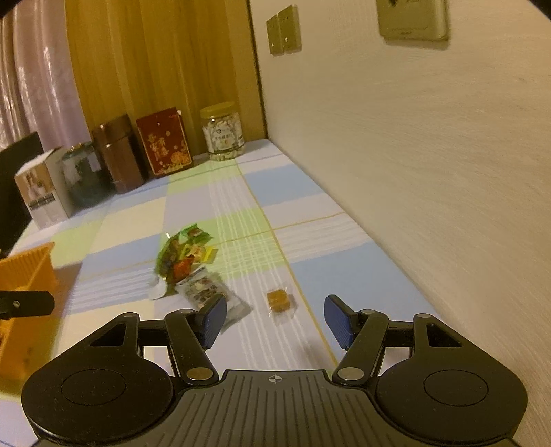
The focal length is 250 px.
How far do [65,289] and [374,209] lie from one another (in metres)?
0.509

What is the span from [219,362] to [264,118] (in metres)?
0.670

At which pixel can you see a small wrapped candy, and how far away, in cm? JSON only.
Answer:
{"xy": [280, 300], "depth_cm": 26.5}

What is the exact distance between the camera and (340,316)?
104 mm

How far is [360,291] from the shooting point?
0.270m

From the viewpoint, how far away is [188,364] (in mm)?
60

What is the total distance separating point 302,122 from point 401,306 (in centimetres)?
37.2

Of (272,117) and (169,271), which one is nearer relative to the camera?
(169,271)

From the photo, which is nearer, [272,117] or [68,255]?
[68,255]

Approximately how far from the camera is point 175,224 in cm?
43.0

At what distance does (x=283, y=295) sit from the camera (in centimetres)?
26.7

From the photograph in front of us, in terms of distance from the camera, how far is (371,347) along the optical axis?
0.225 ft

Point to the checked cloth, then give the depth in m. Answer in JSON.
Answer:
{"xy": [309, 240], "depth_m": 0.350}

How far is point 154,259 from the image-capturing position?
1.184ft

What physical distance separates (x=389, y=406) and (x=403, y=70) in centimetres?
25.2

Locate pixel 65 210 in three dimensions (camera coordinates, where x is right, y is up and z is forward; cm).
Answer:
(-56.5, 7.6, 52.9)

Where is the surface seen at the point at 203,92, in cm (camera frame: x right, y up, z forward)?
(-19.3, 39.7, 60.1)

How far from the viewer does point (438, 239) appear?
213mm

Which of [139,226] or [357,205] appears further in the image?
[139,226]
